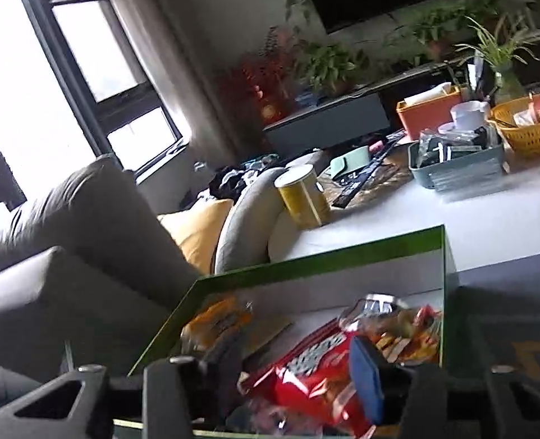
Which is the far one, the spot at (425, 339) or the yellow can at (303, 197)?

yellow can at (303, 197)

need distance the red packet at (314, 385) to the yellow can at (303, 197)
Answer in inches. Just the number.

24.9

the depth at the teal tray at (460, 161)? Answer in inches. Just the number.

27.1

Which is further into the scene, the red packet at (314, 385) or the yellow basket at (539, 130)?

yellow basket

The spot at (394, 155) vs the spot at (4, 131): is the first one farther from the camera? Yes or no?

no

